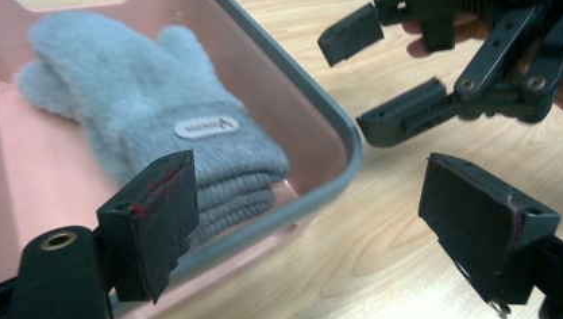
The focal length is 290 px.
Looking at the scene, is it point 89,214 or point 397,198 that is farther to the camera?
point 397,198

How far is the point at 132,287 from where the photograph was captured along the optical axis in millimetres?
66

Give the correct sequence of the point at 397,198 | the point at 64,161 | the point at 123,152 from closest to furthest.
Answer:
the point at 123,152 < the point at 64,161 < the point at 397,198

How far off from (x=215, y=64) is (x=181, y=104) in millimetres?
116

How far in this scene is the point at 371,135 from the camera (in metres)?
0.140

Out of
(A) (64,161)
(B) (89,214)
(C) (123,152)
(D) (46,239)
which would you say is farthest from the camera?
(A) (64,161)

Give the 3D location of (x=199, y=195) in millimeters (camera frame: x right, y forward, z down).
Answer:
(-42, 148, 18)

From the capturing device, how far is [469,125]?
0.327m

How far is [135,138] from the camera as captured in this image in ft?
0.509

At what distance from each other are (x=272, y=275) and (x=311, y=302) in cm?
3.0

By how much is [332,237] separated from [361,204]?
0.040 meters

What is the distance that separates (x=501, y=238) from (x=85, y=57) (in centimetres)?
21.8

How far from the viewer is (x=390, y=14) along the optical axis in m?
0.175

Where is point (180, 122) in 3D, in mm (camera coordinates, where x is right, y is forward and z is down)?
(-56, 163, -21)

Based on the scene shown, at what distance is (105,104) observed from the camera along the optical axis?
174mm

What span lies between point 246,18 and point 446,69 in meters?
0.307

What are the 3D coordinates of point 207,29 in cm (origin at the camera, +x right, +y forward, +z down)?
(-6.8, 26.9, -12.0)

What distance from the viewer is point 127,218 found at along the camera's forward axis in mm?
62

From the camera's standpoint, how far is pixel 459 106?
0.129 metres

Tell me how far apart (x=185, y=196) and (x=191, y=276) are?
0.124 ft

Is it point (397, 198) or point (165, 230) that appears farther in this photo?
point (397, 198)

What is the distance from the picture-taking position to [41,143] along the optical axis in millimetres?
220

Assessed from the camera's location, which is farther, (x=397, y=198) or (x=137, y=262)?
(x=397, y=198)
